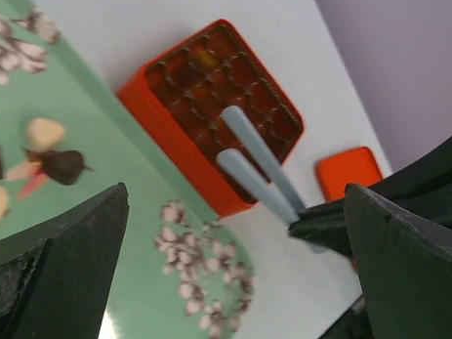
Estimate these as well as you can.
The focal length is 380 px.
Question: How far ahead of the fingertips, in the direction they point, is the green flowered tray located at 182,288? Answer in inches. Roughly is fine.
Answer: 2 inches

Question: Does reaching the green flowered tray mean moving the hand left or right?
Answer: left

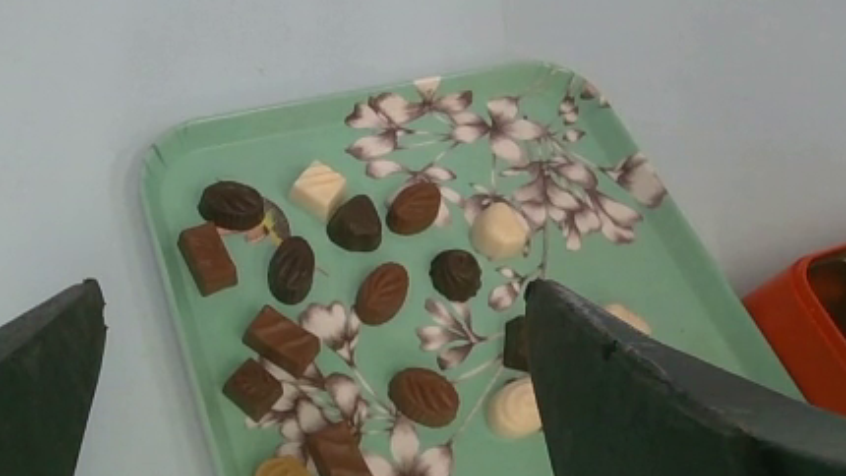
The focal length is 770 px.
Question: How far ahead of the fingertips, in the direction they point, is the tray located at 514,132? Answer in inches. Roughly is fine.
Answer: 11 inches

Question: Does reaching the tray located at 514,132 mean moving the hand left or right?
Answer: right

